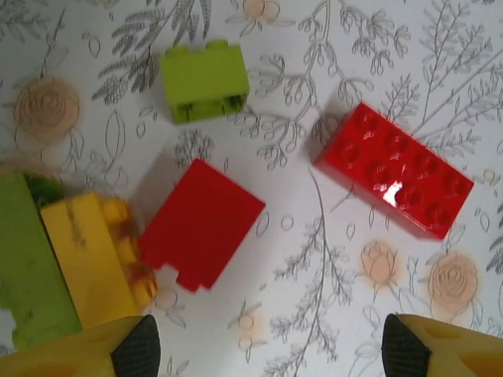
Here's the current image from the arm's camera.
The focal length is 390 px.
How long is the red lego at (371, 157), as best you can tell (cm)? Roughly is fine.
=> I'd put the red lego at (371, 157) at 6 cm.
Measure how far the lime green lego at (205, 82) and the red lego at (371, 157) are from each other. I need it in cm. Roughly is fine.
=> It comes to 8 cm.
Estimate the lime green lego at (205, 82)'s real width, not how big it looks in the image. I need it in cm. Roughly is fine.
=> Probably around 3 cm.
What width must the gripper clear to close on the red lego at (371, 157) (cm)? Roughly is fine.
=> Approximately 3 cm.
